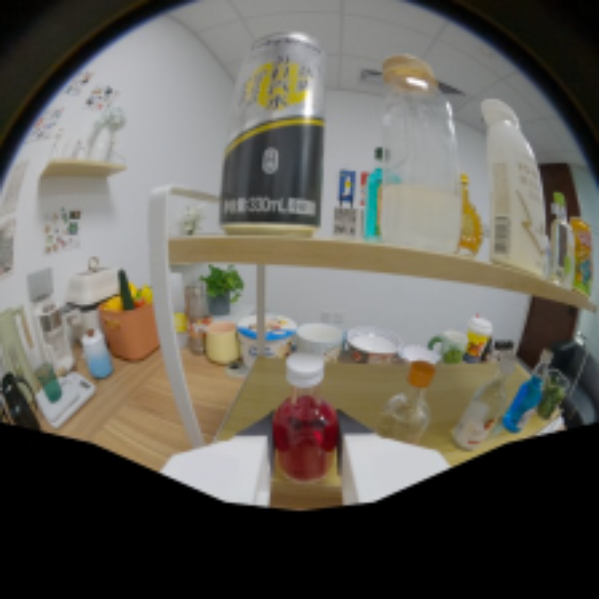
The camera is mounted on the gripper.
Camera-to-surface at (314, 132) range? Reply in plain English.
The estimated depth of the surface at (314, 132) from the camera is 93 mm.
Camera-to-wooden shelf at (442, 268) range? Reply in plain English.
The estimated depth of the wooden shelf at (442, 268) from the camera is 84 mm.
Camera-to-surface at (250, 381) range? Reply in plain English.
The estimated depth of the surface at (250, 381) from the camera is 264 mm.
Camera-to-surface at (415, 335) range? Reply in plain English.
The estimated depth of the surface at (415, 335) from the camera is 2005 mm.
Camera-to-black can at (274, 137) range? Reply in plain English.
The estimated depth of the black can at (274, 137) from the camera is 86 mm.
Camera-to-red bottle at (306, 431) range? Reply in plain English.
The estimated depth of the red bottle at (306, 431) from the camera is 102 mm.
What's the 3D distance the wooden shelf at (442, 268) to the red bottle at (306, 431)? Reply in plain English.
Measured point to point, the wooden shelf at (442, 268) and the red bottle at (306, 431) are 98 mm apart.
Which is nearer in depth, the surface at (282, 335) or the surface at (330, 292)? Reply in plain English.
Of the surface at (282, 335) and the surface at (330, 292), the shallower in depth is the surface at (282, 335).
